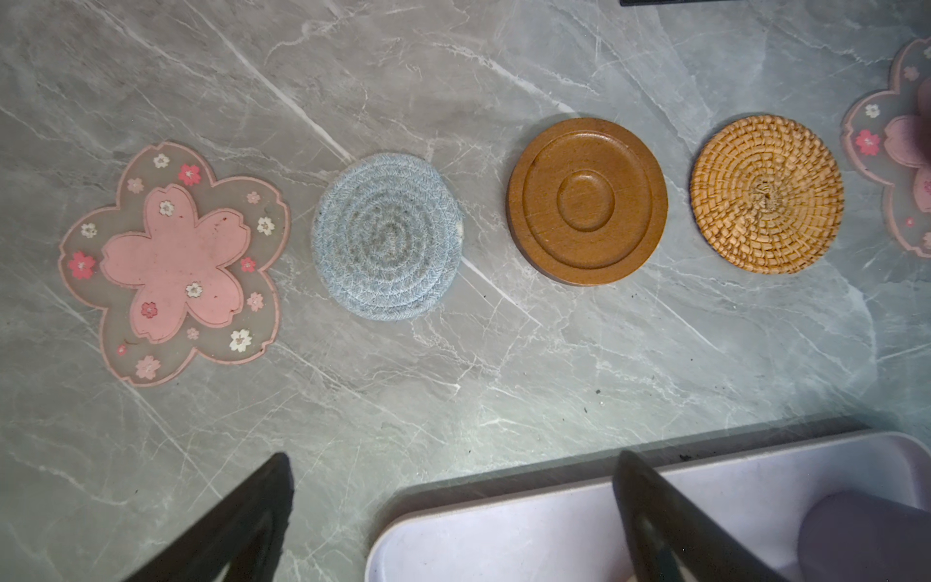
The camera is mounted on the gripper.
The vertical component of the rattan coaster at 767,188's offset from the gripper axis, in the wrist image, is 4 centimetres up.
The vertical component of the pale blue-grey crocheted round coaster at 389,217's offset from the gripper axis, in the wrist image, is 3 centimetres up.
For the jaws to reach the pink flower-shaped coaster at 166,259, they need to travel 19 centimetres left, 0 centimetres up and 15 centimetres forward.
Aiming the tool tip at the pink flower at 82,263 without moving forward requires 25 centimetres left and 0 centimetres up.
